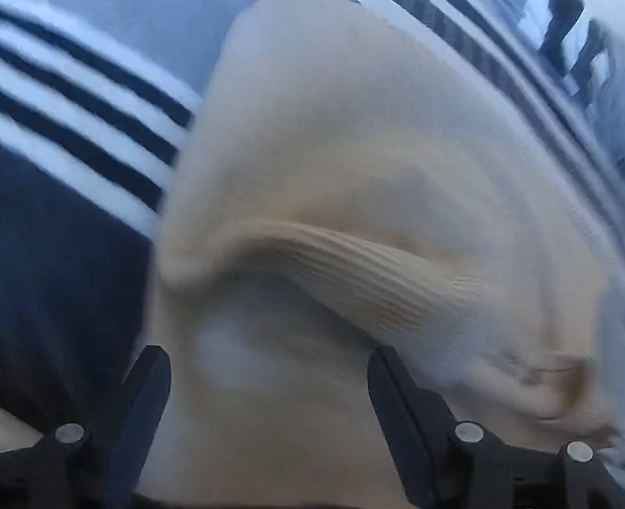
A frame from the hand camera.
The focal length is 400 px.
i need the depth for the spot at [102, 149]
Reply in plain English.
Answer: It's roughly 0.154m from the lens.
Is the spot at [588, 164] more in the foreground than the spot at [66, 32]?
Answer: no
Is the spot at [339, 177] out past 0.1m from the camera?
Answer: yes
Depth of the spot at [207, 407] from the viewer? Reply in plain English.
Answer: Close to 0.149m.
At what distance from the camera does the spot at [116, 93] appear? Reply in plain English.
Answer: It's 0.166m away.
Estimate how far from the lens the spot at [212, 472] is. Reply in plain English.
Answer: Depth: 0.143m.
